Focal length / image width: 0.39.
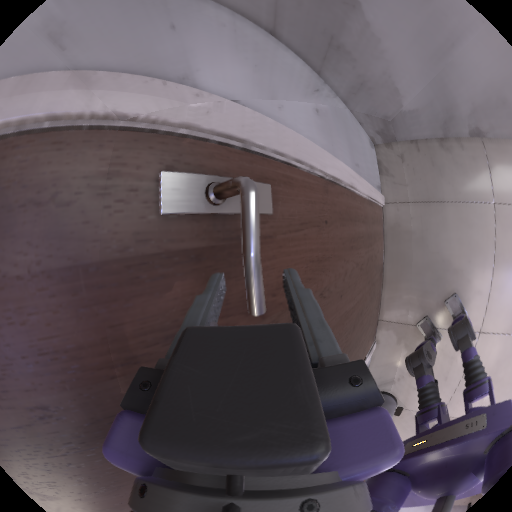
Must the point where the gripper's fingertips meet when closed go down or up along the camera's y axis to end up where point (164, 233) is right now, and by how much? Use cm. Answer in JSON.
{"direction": "up", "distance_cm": 4.1}

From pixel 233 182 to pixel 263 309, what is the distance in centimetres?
11.5

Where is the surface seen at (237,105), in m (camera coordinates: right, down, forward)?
(-0.022, -0.183, 0.194)

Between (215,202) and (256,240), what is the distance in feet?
0.221

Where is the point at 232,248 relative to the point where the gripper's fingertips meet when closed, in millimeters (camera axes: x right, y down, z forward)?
(-25, -29, 56)

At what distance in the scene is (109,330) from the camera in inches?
5.13

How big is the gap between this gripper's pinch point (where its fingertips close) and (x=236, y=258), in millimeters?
66

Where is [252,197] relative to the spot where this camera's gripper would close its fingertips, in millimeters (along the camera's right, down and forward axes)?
(-1, -67, -14)

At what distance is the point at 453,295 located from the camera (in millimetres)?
631

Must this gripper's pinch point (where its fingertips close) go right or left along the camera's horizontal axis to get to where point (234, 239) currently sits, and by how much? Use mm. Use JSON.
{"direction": "left", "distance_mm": 23}

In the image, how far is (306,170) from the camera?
0.332 meters

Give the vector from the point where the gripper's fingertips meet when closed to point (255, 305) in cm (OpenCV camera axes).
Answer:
(0.1, 2.3, 0.2)

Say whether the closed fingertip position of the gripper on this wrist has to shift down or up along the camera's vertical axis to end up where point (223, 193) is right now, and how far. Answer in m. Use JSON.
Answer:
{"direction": "up", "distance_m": 0.078}

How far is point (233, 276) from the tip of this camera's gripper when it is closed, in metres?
0.063

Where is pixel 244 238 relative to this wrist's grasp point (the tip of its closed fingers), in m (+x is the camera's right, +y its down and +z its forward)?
(-0.007, -0.034, -0.010)

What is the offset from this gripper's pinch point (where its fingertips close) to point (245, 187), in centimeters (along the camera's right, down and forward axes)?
(-0.7, -7.5, -1.4)

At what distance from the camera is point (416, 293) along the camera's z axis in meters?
0.805

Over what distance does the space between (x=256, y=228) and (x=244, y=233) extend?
10 mm

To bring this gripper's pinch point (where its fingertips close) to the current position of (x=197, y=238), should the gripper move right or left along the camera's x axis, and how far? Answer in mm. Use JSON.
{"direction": "left", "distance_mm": 56}

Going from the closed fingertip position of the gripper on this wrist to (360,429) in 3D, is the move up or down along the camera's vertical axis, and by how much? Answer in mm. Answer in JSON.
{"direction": "down", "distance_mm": 23}
